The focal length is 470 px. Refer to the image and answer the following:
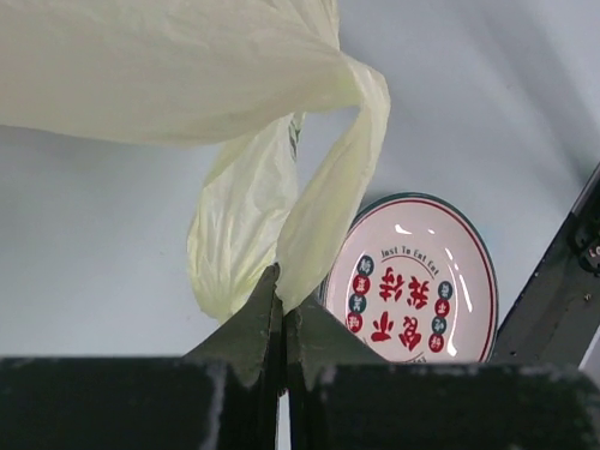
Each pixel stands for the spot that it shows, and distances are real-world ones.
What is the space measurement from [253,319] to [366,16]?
40.9 centimetres

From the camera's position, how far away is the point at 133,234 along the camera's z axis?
1.077 feet

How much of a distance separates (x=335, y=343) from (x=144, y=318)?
269mm

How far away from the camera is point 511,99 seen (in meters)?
0.528

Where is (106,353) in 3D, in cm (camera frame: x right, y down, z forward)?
(-13.2, 8.7, 31.4)

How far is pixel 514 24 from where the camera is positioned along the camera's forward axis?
0.541 meters

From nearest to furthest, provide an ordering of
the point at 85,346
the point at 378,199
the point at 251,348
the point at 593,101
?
the point at 251,348 < the point at 85,346 < the point at 378,199 < the point at 593,101

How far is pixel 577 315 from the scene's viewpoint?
0.548 m

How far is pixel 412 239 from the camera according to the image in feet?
1.430

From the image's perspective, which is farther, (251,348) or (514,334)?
(514,334)

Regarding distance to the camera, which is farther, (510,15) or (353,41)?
(510,15)

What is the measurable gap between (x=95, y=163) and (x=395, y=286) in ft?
0.886

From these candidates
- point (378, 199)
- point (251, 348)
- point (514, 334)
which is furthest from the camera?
point (514, 334)

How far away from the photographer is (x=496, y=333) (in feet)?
1.506

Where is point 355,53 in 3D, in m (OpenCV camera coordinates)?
(0.051, -0.158, 0.431)

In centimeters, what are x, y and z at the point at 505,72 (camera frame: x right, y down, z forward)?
(23.1, -17.1, 52.7)

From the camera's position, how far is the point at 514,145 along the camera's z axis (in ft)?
1.720

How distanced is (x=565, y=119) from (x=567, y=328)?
0.820ft

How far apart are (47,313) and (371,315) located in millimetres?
254

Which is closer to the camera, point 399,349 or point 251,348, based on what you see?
point 251,348

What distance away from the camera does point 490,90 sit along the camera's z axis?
1.684ft

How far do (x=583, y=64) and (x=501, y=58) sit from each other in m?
0.158

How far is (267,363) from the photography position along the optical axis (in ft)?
0.262
